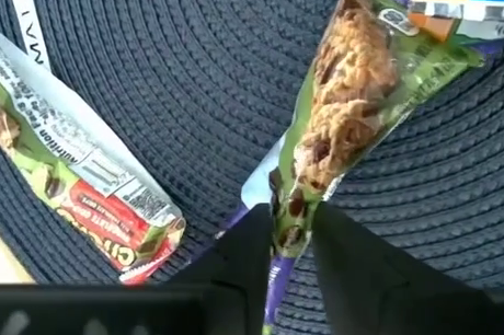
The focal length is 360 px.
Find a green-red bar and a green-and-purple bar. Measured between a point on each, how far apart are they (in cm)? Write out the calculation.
Green-red bar: pixel (72, 176), depth ~ 12.6 cm
Green-and-purple bar: pixel (347, 111), depth ~ 9.8 cm
Difference in the image plane ~ 9.3 cm
Depth difference = 12.6 - 9.8 = 2.8 cm
Total distance = sqrt(difference in the image plane**2 + depth difference**2) = sqrt(9.3**2 + 2.8**2) = 9.7 cm
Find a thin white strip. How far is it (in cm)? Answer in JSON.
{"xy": [23, 1], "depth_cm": 14.5}
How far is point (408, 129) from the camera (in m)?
0.116
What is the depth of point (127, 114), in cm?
14.1
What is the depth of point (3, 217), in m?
0.169
